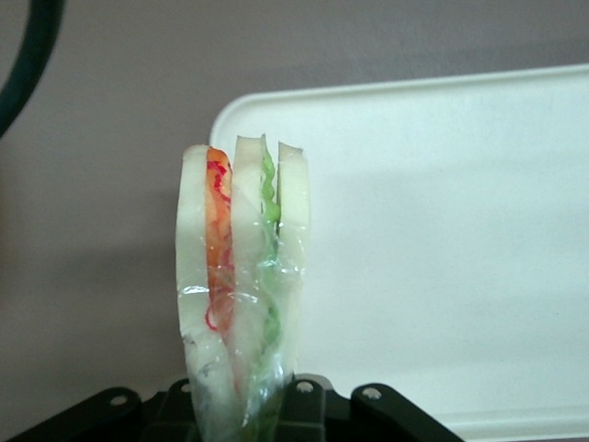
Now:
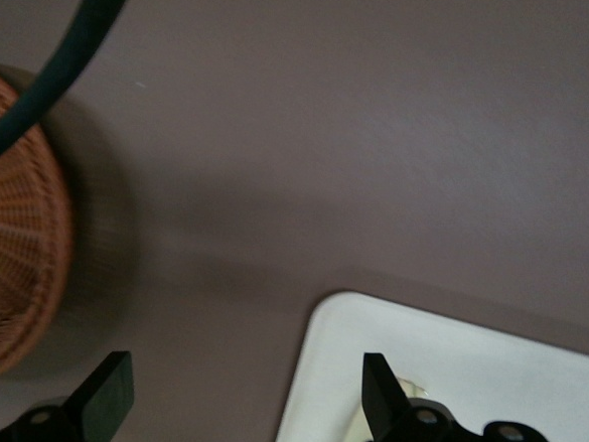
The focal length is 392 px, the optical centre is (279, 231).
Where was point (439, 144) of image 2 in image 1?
out of view
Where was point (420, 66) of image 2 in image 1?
out of view
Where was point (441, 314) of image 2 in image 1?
[363, 97]
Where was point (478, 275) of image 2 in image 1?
[386, 32]
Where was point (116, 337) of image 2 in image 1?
[7, 275]
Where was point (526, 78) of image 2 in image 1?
out of view
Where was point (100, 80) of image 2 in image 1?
out of view
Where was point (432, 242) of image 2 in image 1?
[319, 12]
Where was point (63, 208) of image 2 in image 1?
out of view
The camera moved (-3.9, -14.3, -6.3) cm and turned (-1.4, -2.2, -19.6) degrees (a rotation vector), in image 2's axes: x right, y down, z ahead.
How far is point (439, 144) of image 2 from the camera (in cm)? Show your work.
In image 1: out of view, so can't triangulate
Depth: about 30.6 cm
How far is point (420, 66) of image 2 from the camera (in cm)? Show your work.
In image 1: out of view, so can't triangulate
Depth: about 29.8 cm
